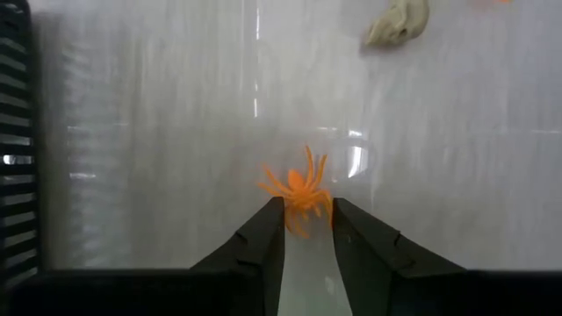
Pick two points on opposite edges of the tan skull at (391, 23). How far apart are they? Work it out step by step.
Real size ≈ 1.9 cm
Opposite edges: (372, 23), (426, 23)
Apparent size = 426 - 372 = 54 px
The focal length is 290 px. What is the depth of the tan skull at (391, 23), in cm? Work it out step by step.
Depth = focal length · real size / apparent size = 290 · 1.9 / 54 = 10.2 cm
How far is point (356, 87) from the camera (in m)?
0.112
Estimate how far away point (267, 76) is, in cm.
11.3
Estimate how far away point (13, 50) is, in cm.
9.8
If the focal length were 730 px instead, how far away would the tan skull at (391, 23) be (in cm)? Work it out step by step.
Depth = focal length · real size / apparent size = 730 · 1.9 / 54 = 25.7 cm
